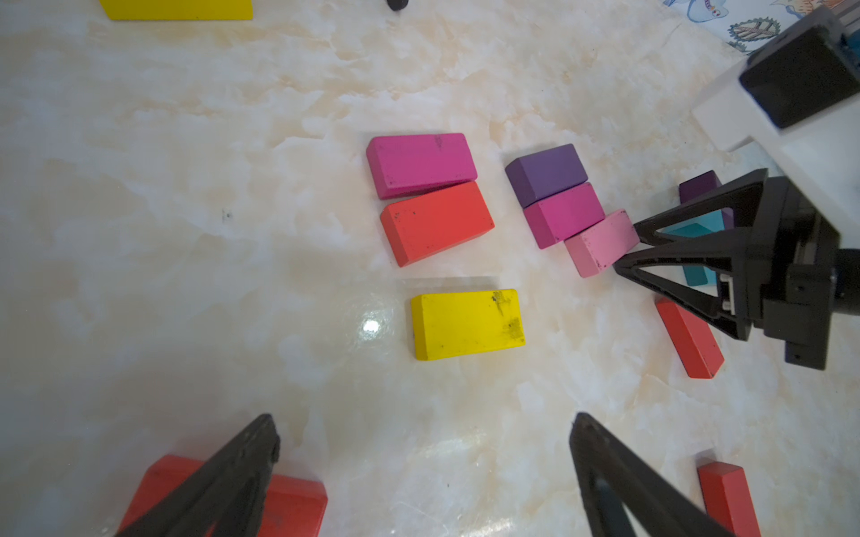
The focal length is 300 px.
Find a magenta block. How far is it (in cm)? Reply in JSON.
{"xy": [419, 163], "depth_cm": 16.7}
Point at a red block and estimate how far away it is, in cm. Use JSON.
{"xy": [297, 498], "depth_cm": 10.9}
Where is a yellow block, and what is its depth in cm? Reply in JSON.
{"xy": [461, 323], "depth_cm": 15.3}
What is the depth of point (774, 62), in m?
0.118
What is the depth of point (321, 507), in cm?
11.2
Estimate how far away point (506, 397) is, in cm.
17.0
